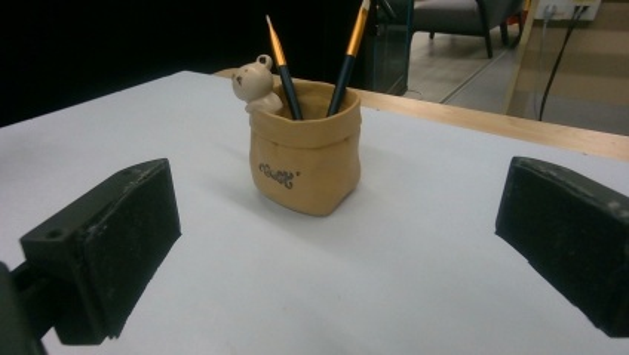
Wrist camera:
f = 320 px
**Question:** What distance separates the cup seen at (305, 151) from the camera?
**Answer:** About 20.4 cm

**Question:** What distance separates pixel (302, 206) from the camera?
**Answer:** About 23.0 cm

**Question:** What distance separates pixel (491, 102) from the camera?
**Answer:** About 205.1 cm

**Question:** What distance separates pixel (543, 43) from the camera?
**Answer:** About 118.8 cm

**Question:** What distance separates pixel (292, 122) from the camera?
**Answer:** About 19.5 cm

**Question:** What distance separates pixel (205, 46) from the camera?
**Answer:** About 132.7 cm

